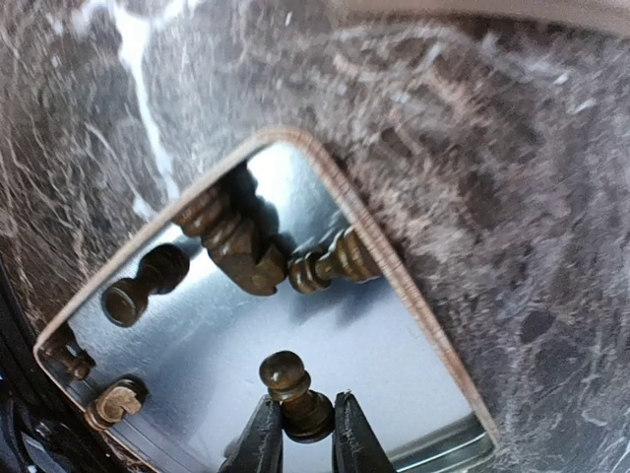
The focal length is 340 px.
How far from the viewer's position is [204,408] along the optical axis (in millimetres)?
138

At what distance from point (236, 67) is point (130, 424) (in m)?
0.184

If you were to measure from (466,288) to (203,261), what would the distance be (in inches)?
3.54

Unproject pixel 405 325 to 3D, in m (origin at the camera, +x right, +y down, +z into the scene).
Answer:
(0.035, 0.031, 0.112)

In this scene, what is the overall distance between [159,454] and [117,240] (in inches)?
5.19

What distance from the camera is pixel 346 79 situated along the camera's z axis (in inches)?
3.43

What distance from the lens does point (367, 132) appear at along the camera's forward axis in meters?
0.092

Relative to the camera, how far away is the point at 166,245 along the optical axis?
107mm

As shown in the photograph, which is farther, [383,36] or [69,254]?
[69,254]

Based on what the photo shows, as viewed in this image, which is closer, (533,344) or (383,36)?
(383,36)

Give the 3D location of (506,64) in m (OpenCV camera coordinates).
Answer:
(0.060, -0.052, 0.080)

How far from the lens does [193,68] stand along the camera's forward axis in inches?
3.51

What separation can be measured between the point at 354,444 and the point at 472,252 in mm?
70

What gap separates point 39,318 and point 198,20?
0.158 meters

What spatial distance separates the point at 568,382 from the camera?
0.390ft

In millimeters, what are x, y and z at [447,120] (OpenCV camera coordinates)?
(41, -34, 88)

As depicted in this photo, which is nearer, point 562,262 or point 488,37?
point 488,37

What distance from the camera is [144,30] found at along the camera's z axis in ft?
0.279

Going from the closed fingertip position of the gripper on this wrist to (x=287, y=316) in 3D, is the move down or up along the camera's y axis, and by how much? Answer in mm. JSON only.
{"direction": "up", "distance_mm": 24}

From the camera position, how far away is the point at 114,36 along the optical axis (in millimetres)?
86

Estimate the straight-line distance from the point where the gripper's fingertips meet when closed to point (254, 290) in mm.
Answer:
40

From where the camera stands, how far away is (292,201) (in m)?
0.099

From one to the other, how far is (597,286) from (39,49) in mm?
239

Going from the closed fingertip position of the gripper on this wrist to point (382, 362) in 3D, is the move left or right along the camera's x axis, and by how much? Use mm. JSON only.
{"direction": "right", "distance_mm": 28}

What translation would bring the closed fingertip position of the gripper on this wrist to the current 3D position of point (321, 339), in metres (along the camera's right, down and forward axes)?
(0.005, -0.015, 0.024)
